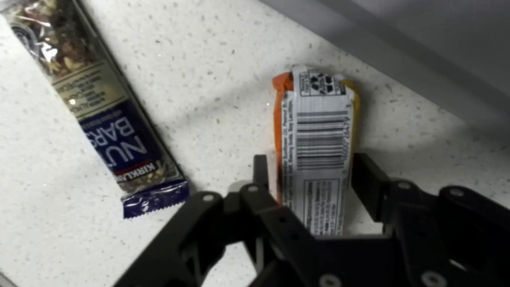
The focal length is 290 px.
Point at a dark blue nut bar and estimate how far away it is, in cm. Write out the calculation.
Pixel: (108, 116)
Endpoints: (72, 113), (126, 79)
Size in pixels = sqrt((126 - 72)^2 + (113 - 79)^2) = 64 px
True size: about 3.4 cm
Distance = focal length * true size / size in pixels = 290 * 3.4 / 64 = 15.4 cm
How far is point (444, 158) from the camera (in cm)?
17.4
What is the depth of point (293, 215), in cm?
9.8
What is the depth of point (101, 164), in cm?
19.8
